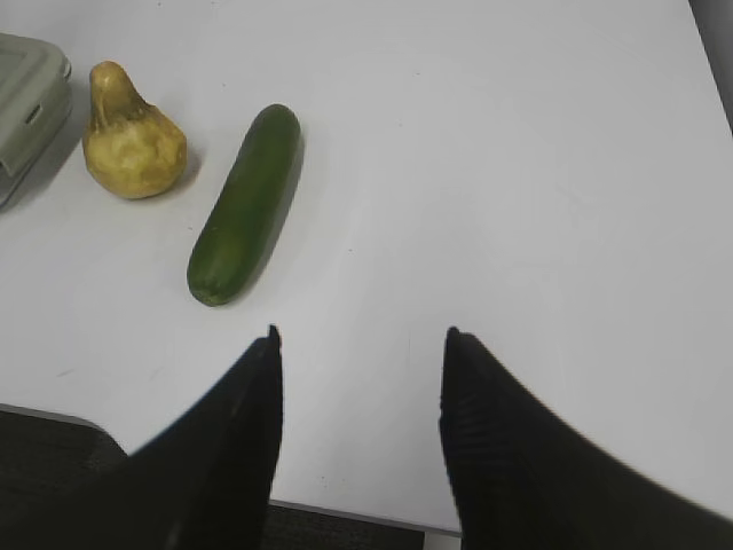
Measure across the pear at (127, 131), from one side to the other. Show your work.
Actual size: about 6.1 cm
Opposite edges: (87, 170), (155, 106)
Size in the image = sqrt((155 - 87)^2 + (170 - 106)^2) = 93 px
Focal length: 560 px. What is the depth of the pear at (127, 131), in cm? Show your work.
Depth = focal length * actual size / size in the image = 560 * 6.1 / 93 = 36.7 cm
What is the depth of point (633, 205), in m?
0.447
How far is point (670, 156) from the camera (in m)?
0.482
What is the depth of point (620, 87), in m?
0.529
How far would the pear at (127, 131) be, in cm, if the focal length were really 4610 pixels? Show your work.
Depth = focal length * actual size / size in the image = 4610 * 6.1 / 93 = 302.4 cm
